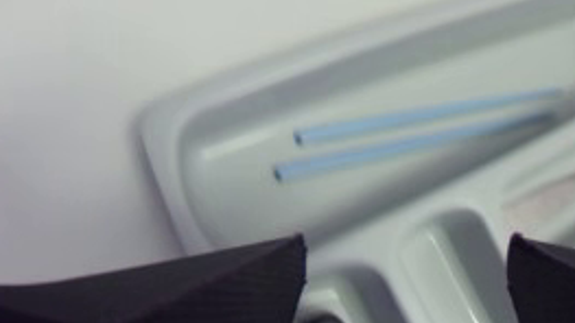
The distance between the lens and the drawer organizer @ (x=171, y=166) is 20.0 cm.
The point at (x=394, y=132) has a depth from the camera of 25.6 cm.
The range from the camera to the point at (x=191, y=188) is 22.4 cm.
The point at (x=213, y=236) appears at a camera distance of 22.3 cm.
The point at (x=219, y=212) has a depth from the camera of 22.9 cm.
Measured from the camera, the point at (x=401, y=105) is 26.2 cm away.
